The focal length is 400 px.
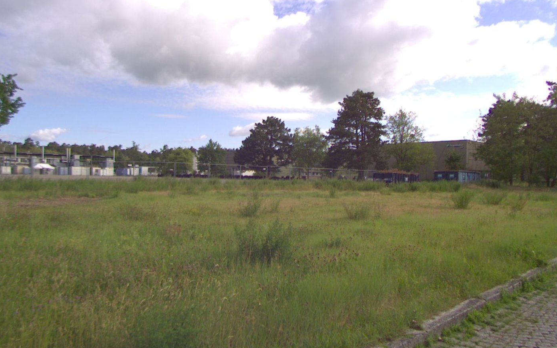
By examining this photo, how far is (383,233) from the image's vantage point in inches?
344

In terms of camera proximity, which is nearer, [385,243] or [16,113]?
[385,243]

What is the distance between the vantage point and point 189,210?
12480mm

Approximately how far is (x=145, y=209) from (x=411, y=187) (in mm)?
23939

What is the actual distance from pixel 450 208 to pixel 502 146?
33.4 meters

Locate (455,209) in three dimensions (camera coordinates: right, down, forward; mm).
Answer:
(7215, 1411, 16890)

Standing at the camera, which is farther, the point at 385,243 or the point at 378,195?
the point at 378,195

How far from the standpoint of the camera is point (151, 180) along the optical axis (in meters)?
28.5

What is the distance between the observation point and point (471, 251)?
7188 millimetres

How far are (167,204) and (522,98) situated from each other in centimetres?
4088

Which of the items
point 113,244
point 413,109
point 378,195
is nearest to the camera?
point 113,244

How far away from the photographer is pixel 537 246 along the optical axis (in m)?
7.32

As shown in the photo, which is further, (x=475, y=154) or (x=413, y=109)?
(x=413, y=109)

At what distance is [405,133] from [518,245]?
240ft

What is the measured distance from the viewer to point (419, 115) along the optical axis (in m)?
79.9

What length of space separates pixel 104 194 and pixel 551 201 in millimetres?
23176

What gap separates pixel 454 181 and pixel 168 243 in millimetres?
34395

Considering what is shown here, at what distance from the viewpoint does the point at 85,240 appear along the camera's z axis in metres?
6.42

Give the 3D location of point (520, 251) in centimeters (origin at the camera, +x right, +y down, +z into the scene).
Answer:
(428, 132, 741)

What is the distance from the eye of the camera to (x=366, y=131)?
81.1 metres

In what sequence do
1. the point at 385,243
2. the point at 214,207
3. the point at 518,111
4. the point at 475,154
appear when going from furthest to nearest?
the point at 475,154, the point at 518,111, the point at 214,207, the point at 385,243

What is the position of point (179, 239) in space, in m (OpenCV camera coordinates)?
(-1.91, 1.21, 7.44)

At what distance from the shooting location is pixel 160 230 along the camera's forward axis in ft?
26.4
